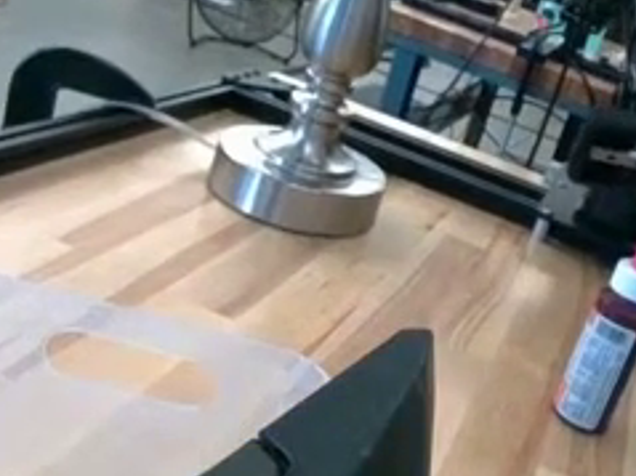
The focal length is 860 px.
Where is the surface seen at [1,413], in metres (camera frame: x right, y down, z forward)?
(-0.124, 0.071, 0.382)

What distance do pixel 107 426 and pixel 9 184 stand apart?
0.776 feet

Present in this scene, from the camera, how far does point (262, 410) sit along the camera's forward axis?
16.59 inches

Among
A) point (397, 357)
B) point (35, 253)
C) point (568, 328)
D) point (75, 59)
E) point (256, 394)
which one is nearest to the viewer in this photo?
point (397, 357)

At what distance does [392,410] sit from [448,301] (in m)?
0.505

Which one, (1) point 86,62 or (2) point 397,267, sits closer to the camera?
(2) point 397,267

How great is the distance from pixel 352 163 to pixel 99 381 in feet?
0.957

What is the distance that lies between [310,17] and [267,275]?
7.30 inches

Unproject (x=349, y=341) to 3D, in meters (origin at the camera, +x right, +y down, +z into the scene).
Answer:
(0.020, 0.059, 0.502)

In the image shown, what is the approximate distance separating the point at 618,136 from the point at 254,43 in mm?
3956

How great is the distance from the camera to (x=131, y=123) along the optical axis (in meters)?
0.702

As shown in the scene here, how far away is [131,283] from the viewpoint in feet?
1.640

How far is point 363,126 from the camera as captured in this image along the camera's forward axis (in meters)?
0.859

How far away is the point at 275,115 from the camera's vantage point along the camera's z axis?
85.0cm

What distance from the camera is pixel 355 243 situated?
62.9 cm

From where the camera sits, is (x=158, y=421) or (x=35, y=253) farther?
(x=35, y=253)

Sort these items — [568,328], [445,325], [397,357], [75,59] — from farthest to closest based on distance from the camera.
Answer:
[75,59] → [568,328] → [445,325] → [397,357]

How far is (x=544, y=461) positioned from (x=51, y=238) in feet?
0.987

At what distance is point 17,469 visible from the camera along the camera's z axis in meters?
0.354

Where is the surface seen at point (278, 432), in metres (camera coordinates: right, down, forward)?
(-0.003, 0.017, 0.079)

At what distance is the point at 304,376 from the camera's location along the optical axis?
0.455m

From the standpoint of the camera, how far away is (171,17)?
4868 millimetres

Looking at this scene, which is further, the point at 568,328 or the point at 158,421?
the point at 568,328
